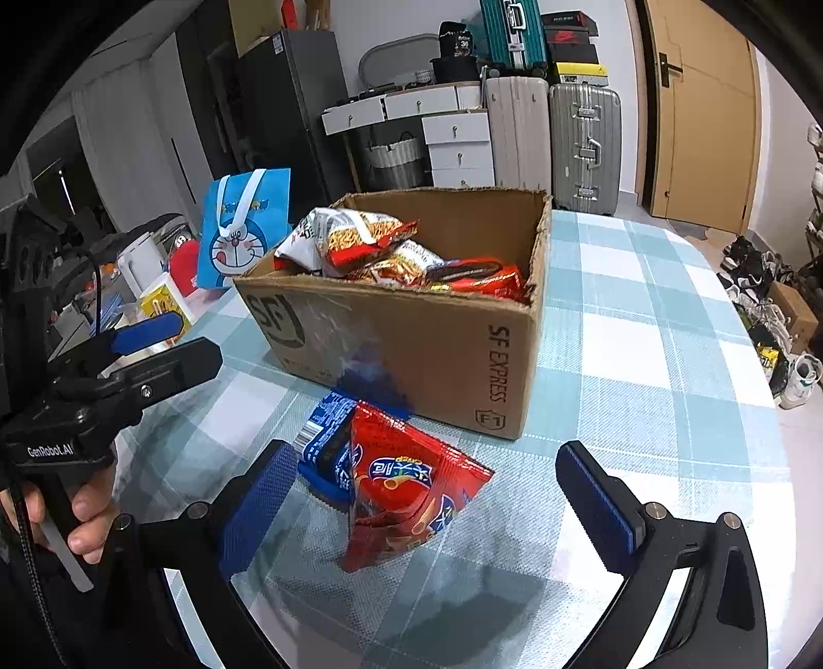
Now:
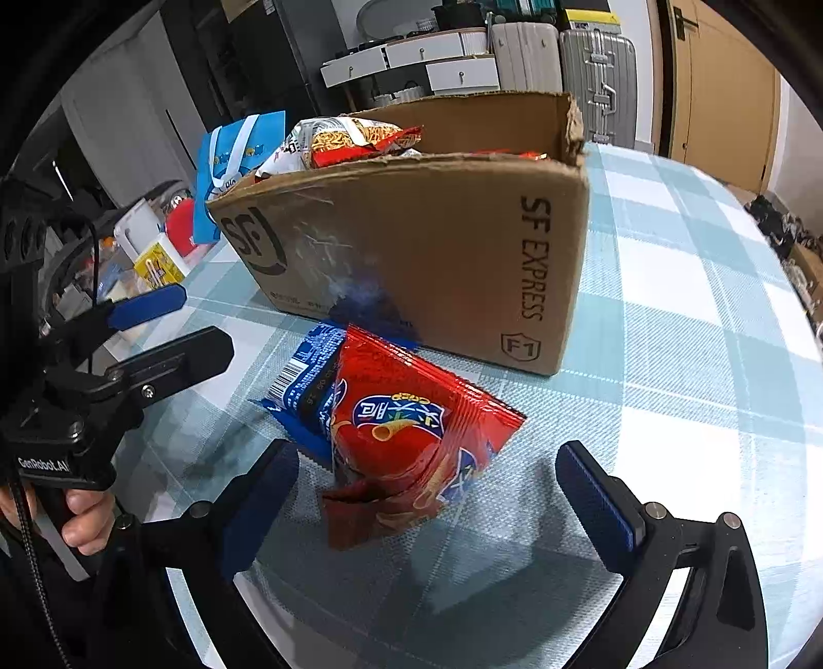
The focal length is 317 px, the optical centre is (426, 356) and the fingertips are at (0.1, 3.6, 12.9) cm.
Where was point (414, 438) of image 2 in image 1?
[412, 488]
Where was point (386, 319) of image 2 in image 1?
[385, 391]
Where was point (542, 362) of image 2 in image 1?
[508, 430]
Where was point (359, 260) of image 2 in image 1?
[367, 349]
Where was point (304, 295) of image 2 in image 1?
[317, 366]
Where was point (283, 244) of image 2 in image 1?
[304, 327]
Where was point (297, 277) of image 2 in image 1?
[313, 352]
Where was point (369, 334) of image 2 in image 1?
[374, 408]
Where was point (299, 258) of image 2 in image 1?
[317, 339]
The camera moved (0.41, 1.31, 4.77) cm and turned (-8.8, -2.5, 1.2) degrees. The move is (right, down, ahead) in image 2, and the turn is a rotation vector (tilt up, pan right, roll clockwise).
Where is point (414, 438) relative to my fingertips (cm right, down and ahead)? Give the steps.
Same point in image 1: (412, 488)
Lens distortion: small
Without the rotation = (412, 488) rotated by (8.8, 2.5, -1.2) degrees = (428, 434)
Parallax in x = 428 - 414 = 14 px
Pixels from centre = 428 - 426 = 2 px
Depth = (focal length * move right - pixels from centre * move ahead) / parallax = (317 * 0.41 - 2 * 4.77) / 14 = (129.97 - 9.54) / 14 = 120.43 / 14 = 8.6 cm
Right of the camera = (x - centre x) * depth / focal length = (414 - 426) * 8.6 / 317 = -0.3 cm
Down from the camera = (y - centre y) * depth / focal length = (438 - 356) * 8.6 / 317 = 2.2 cm
From the fingertips = (right, down, depth) - fingertips = (-0.3, 2.2, 8.6) - (0.1, 3.6, 12.9) = (-0.4, -1.4, -4.3) cm
Would the fingertips close on that exact spot? no
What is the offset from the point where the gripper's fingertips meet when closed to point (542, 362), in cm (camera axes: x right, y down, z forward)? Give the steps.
Same point in image 1: (508, 430)
Lens distortion: too large to triangulate
Estimated depth: about 14.8 cm
Right of the camera: about 5.7 cm
Down from the camera: about 0.3 cm
From the fingertips = (right, down, depth) - fingertips = (5.7, 0.3, 14.8) - (0.1, 3.6, 12.9) = (5.6, -3.3, 1.9) cm
Would the fingertips close on that exact spot? no
